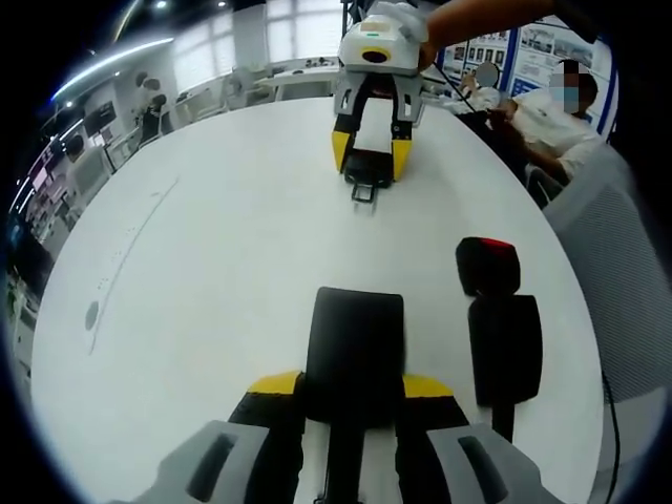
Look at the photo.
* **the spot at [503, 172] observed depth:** 28.8 centimetres.
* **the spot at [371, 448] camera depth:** 9.7 centimetres.
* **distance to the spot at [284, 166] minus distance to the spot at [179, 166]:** -4.3 centimetres.
